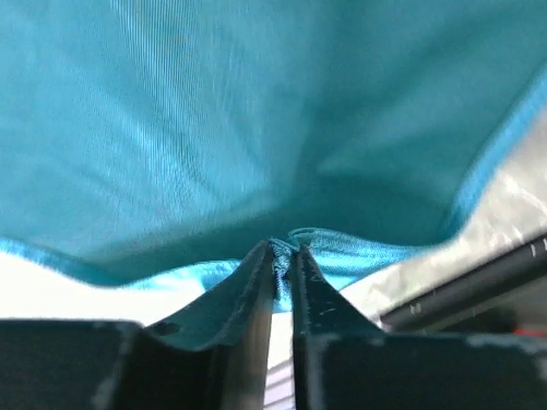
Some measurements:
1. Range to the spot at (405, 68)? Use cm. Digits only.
12.0
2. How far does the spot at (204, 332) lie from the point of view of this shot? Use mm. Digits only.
72
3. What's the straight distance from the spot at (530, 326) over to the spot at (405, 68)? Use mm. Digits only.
179
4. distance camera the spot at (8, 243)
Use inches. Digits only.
8.9
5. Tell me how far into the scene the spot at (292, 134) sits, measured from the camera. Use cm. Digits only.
14.6
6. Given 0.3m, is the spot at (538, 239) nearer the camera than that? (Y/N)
Y
